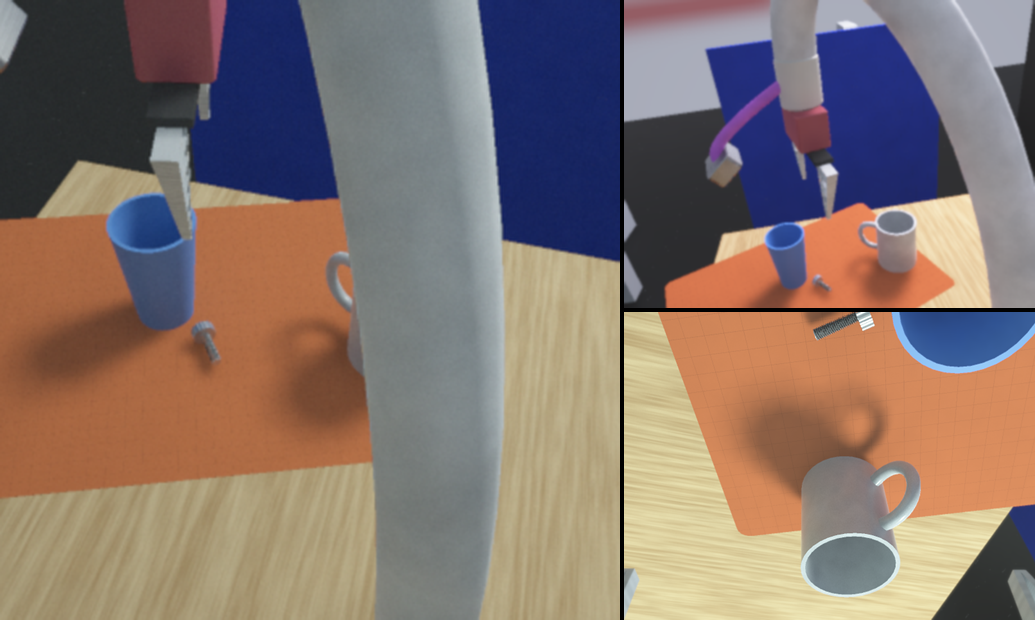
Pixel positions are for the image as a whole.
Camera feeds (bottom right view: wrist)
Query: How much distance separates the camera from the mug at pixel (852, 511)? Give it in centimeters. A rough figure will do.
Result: 29
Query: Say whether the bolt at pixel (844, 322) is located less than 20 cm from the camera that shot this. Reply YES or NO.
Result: NO
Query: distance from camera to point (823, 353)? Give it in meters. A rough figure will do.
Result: 0.28
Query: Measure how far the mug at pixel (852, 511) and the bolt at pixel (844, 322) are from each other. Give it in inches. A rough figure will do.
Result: 5
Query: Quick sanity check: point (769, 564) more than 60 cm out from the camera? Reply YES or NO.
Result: NO
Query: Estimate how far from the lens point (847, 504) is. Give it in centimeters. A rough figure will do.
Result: 29
